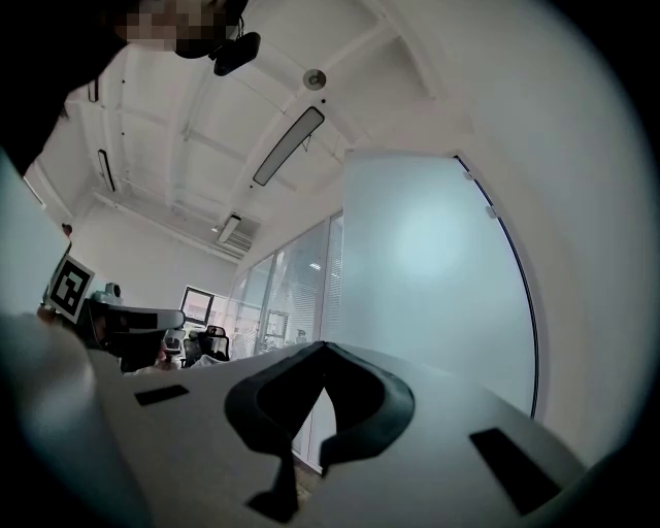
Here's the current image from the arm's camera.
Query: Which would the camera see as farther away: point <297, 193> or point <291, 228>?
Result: point <297, 193>
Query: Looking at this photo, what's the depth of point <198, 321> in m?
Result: approx. 3.38 m
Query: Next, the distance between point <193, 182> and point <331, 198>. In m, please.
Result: approx. 3.11 m
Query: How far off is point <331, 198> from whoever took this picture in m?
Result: approx. 1.85 m
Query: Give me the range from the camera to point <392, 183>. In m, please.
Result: approx. 0.79 m
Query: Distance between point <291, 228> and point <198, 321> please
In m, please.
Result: approx. 3.79 m
